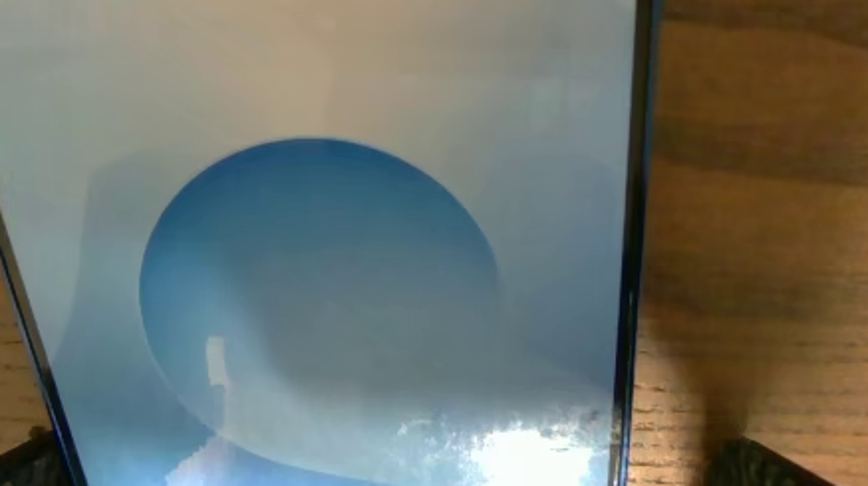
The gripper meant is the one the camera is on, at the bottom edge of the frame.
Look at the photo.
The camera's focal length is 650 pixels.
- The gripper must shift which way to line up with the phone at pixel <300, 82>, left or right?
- Left
